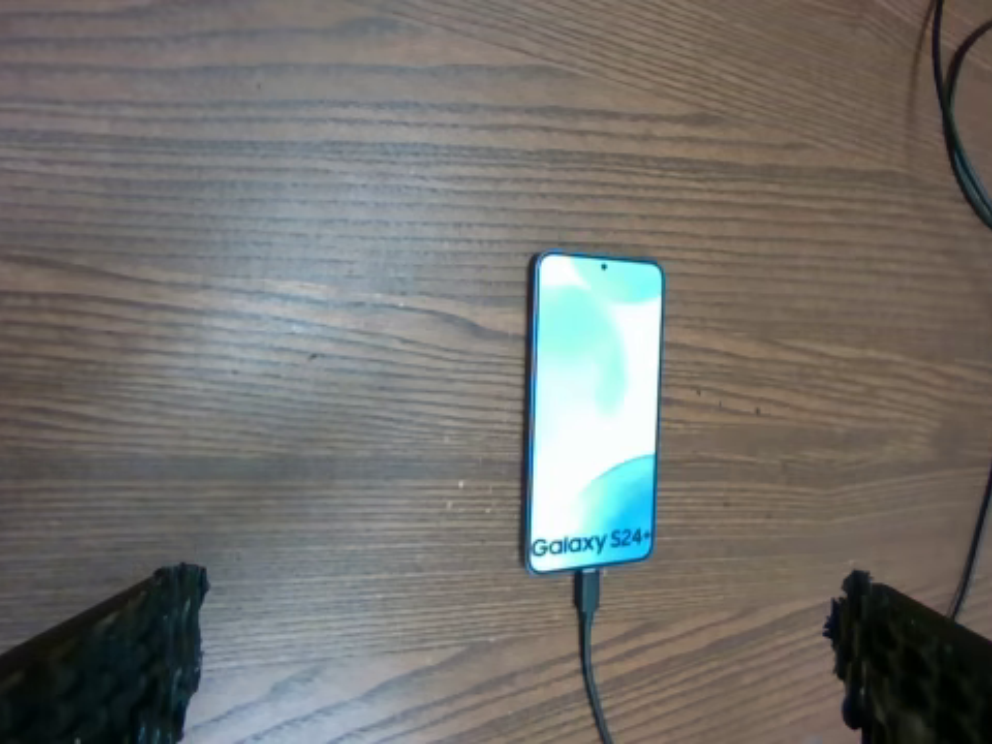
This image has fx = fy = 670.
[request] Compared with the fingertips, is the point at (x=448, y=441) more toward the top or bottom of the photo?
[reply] top
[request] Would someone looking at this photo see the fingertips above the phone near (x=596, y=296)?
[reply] no
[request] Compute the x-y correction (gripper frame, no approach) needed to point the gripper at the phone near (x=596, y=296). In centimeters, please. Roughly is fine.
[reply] right by 3 centimeters and down by 4 centimeters
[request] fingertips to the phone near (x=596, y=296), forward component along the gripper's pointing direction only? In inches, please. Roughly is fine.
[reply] around 10 inches
